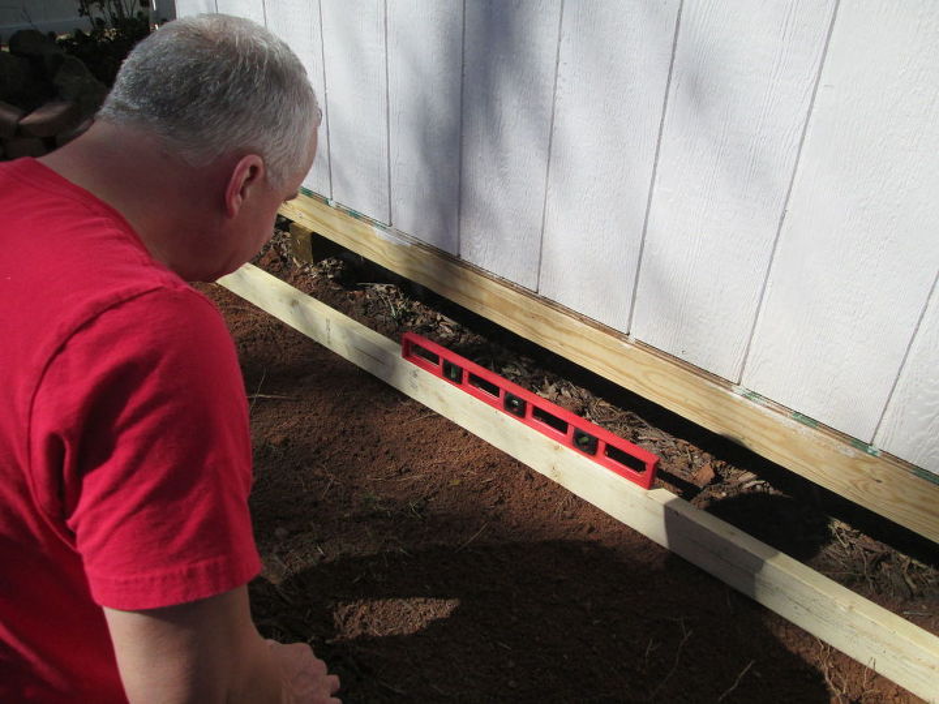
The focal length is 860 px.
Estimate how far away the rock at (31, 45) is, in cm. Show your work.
Endpoints: (8, 48), (60, 48)
True span ≈ 32.2 cm
Span in the image = 60 − 8 = 52 px
Depth = focal length × true span ÷ span in the image = 860 × 32.2 ÷ 52 = 532.5 cm
